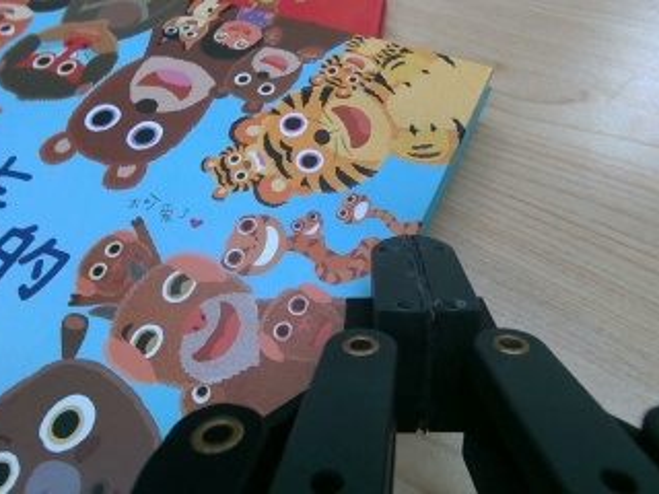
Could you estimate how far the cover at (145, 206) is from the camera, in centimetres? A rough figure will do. ~14 centimetres
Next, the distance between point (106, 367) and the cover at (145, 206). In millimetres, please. ~49 millimetres
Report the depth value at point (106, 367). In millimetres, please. ~122 millimetres
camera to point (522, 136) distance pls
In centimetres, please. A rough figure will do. ~15 centimetres
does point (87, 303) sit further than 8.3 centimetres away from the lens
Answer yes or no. yes
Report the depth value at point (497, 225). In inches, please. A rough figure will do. ~5 inches
